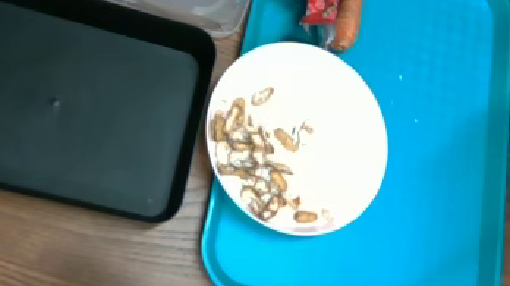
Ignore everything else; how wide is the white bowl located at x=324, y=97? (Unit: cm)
18.5 cm

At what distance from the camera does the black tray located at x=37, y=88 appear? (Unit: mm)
441 mm

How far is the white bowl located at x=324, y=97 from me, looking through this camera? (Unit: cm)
47.6 cm

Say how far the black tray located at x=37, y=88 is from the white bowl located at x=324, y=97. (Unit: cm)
27.6 cm

